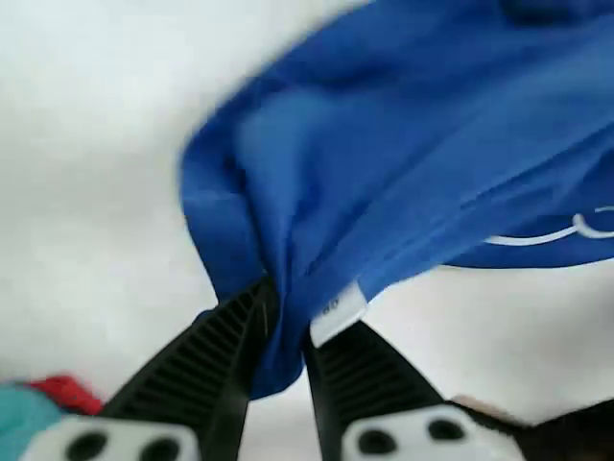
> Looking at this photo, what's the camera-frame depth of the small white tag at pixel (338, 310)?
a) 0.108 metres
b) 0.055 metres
a) 0.108 metres
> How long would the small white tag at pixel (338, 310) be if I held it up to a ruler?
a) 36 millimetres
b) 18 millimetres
b) 18 millimetres
